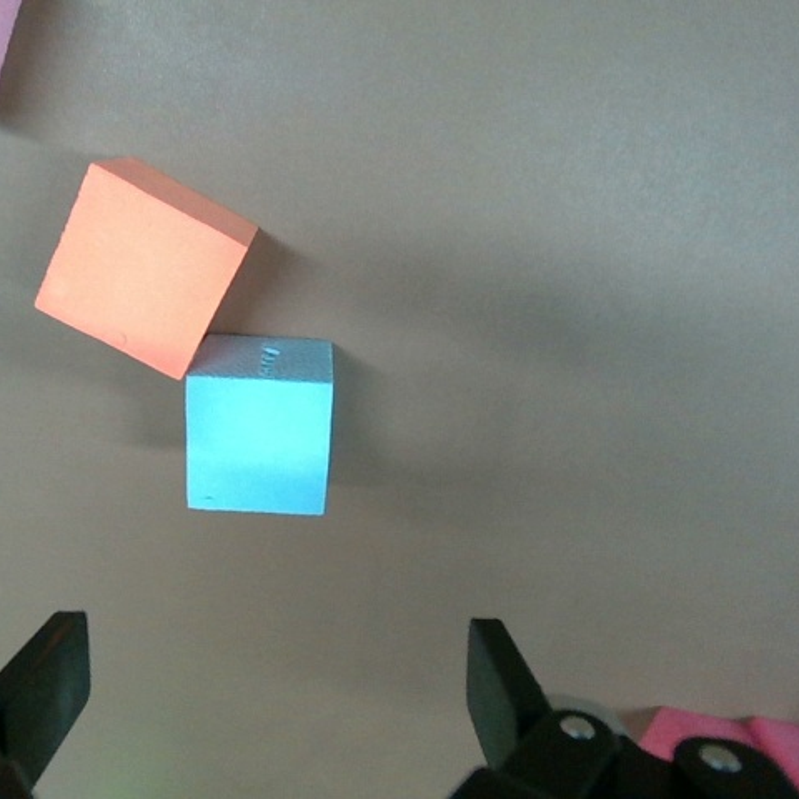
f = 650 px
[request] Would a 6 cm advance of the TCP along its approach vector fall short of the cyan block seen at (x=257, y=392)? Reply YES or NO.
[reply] YES
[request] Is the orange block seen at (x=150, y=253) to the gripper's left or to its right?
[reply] left
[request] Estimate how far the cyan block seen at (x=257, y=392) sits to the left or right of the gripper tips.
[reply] 1.5 cm left
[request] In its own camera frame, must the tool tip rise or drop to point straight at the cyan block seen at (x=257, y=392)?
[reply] up
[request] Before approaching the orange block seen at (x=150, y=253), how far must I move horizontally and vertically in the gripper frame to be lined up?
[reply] 5.2 cm left and 11.1 cm up
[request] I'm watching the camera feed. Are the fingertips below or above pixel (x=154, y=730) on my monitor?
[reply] above
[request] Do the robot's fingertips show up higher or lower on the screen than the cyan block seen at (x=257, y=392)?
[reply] lower
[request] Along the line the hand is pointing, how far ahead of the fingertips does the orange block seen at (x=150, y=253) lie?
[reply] 8.1 cm
